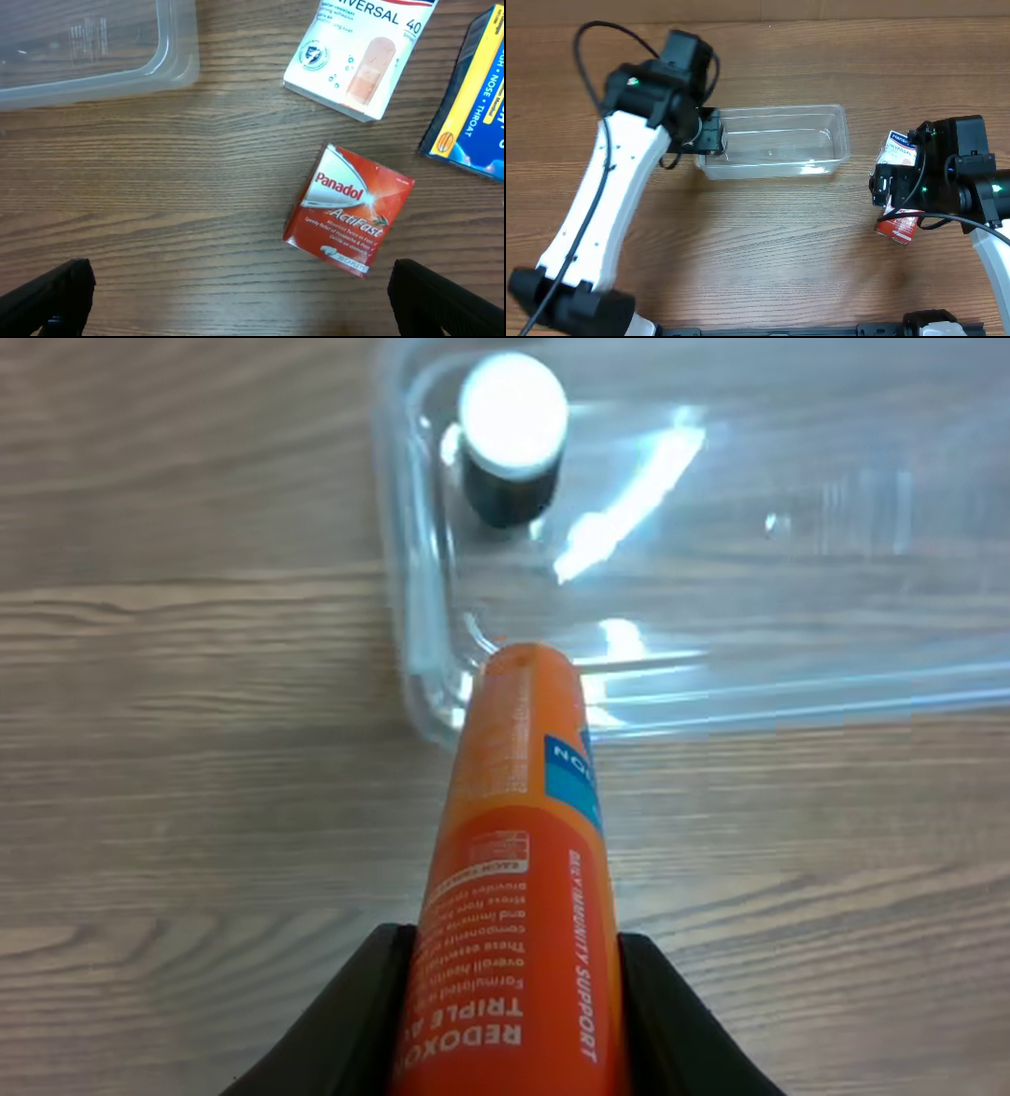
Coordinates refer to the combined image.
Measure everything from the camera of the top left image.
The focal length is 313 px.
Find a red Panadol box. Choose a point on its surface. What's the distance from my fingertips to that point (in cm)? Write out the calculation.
Where the fingertips would meet: pixel (236, 276), depth ≈ 9.5 cm
Red Panadol box: pixel (348, 209), depth ≈ 23.9 cm
Forward = object depth - fingertip depth = 23.9 - 9.5 = 14.4 cm
Right of the fingertips ≈ 8.6 cm
Down from the fingertips ≈ 0.2 cm
Distance = sqrt(forward^2 + right^2 + down^2) = sqrt(14.4^2 + 8.6^2 + 0.2^2) = 16.8 cm
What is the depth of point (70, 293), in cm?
8.4
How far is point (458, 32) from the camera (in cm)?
24.2
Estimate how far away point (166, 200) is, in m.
0.301
